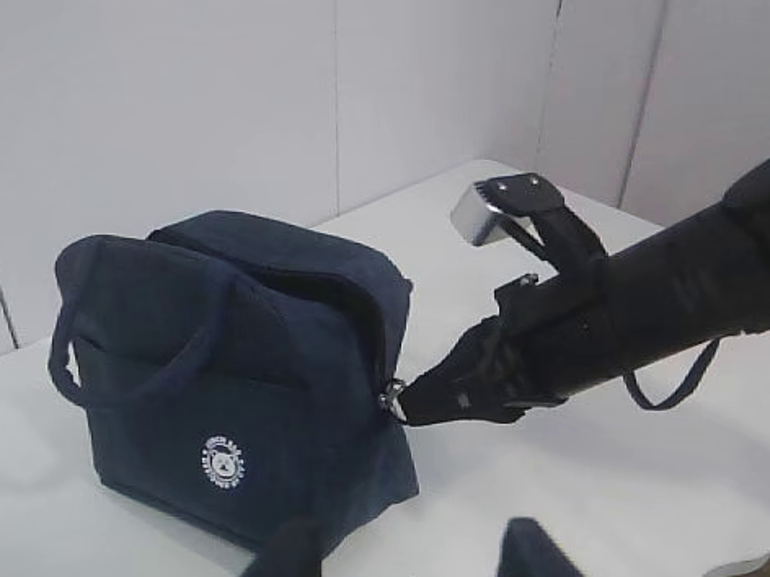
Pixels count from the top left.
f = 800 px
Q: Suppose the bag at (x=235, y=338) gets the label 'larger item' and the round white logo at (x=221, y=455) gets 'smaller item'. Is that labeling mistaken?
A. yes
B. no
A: B
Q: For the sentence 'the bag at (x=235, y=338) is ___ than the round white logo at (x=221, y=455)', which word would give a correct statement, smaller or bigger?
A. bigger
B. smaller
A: A
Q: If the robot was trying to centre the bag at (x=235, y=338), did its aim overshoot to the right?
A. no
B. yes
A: B
